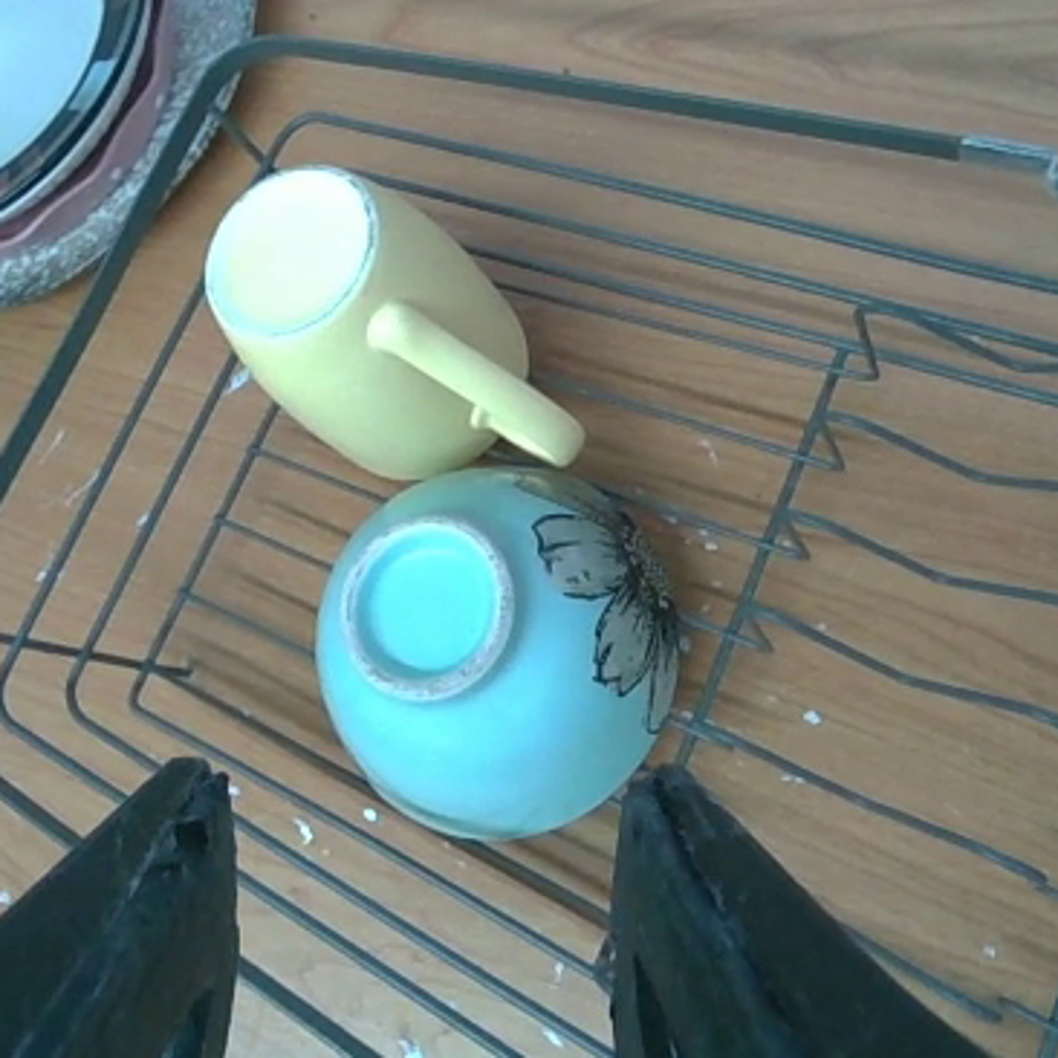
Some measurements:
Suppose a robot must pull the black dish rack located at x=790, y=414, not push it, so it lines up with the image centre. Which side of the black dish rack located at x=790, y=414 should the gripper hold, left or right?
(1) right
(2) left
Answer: 2
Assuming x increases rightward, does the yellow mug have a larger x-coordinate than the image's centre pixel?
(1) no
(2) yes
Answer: 1
